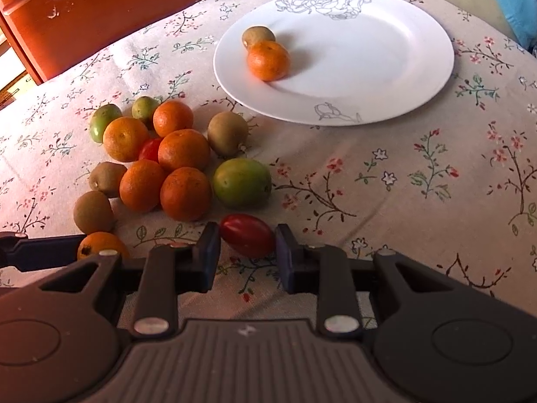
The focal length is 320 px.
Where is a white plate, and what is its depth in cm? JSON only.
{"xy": [369, 57], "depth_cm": 24.1}
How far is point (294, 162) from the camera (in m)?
0.200
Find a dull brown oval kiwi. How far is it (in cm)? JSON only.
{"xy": [92, 212], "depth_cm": 18.2}
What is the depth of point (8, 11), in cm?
28.5
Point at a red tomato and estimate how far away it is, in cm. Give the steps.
Location: (246, 234)
Edges: (234, 250), (262, 220)
Size in the image = sqrt((262 - 234)**2 + (250 - 220)**2) = 41 px
Physical size ~ 1.9 cm
Depth = focal length * physical size / size in the image = 320 * 1.9 / 41 = 14.8 cm
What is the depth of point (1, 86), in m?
0.438
